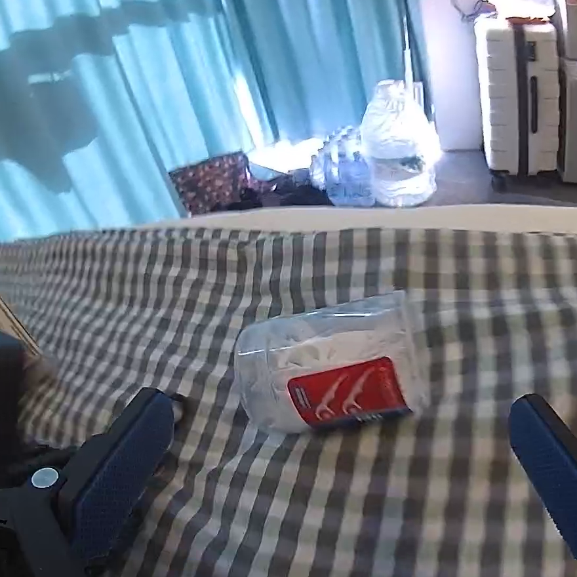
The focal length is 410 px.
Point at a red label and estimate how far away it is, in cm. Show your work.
Pixel: (362, 391)
Edges: (295, 407), (399, 383)
Size in the image = √((399 - 295)² + (407 - 383)²) = 107 px
Real size ≈ 4.7 cm
Depth = focal length × real size / size in the image = 410 × 4.7 / 107 = 18.0 cm
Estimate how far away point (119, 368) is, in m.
0.260
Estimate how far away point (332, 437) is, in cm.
18.9
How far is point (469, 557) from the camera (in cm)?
13.1
